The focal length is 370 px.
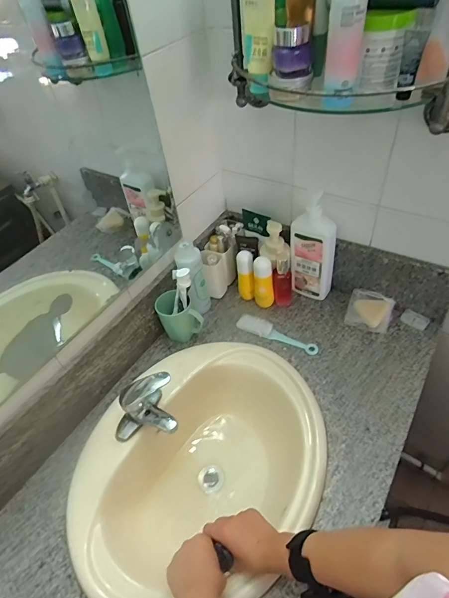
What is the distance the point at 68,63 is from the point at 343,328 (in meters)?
0.82

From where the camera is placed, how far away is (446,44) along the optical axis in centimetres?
50.1

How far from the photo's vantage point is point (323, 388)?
782 millimetres

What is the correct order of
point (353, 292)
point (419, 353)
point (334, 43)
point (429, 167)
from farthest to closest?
1. point (353, 292)
2. point (419, 353)
3. point (429, 167)
4. point (334, 43)

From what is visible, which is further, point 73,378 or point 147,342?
point 147,342

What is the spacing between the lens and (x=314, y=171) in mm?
795

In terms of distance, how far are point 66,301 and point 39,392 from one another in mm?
177

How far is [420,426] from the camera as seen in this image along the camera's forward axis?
1193mm

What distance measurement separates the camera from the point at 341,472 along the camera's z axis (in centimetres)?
66.2

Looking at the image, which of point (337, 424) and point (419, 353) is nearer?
point (337, 424)

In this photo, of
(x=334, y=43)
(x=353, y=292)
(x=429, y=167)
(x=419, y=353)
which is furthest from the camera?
(x=353, y=292)

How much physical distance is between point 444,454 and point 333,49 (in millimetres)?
1230

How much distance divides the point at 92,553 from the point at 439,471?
3.686 ft

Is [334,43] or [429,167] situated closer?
[334,43]

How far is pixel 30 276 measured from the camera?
106.6cm

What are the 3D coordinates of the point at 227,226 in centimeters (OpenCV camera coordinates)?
(0.7, -18.9, 96.3)

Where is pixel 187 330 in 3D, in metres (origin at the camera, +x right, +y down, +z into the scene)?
(-0.089, 0.075, 0.889)

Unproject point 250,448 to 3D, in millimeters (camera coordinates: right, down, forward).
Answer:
(57, 326, 802)

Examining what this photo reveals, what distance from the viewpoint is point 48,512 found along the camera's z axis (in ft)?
2.22

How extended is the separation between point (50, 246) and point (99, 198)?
0.746ft

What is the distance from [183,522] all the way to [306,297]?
0.58 m

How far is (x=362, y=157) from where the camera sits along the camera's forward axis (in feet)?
2.38

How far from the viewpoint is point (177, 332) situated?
88.4 cm
